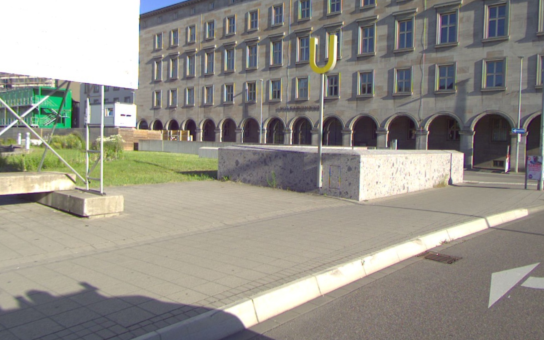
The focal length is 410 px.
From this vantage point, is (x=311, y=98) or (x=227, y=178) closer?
(x=227, y=178)

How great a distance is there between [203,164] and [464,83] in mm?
26164

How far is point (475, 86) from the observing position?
3554 cm

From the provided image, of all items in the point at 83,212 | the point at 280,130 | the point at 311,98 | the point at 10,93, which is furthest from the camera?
the point at 10,93

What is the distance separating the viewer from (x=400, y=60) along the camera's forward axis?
38.9 m

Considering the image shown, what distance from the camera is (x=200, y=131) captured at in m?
54.4

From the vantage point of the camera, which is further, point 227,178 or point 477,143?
point 477,143

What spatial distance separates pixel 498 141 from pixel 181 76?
38342 millimetres

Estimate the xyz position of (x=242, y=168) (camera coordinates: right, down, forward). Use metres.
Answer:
(-0.99, -0.05, 13.83)

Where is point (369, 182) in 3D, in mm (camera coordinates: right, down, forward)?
(2642, 314, 11779)

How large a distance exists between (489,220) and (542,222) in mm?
1483

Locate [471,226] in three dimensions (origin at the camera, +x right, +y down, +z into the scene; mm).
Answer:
(3707, 996, 8278)

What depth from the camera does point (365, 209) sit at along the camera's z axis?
9451 millimetres

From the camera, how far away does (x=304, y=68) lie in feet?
147

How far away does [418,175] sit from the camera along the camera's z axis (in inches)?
599

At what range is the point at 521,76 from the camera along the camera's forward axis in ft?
110

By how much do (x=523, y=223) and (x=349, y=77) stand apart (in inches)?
1338

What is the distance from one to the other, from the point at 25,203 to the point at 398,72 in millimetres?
36564

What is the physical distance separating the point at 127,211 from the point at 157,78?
55270 mm

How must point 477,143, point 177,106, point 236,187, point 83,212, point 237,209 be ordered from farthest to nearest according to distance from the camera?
point 177,106 → point 477,143 → point 236,187 → point 237,209 → point 83,212

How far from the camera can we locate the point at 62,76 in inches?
259

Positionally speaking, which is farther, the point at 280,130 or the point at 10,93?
the point at 10,93

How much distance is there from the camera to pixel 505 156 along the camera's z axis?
1484 inches
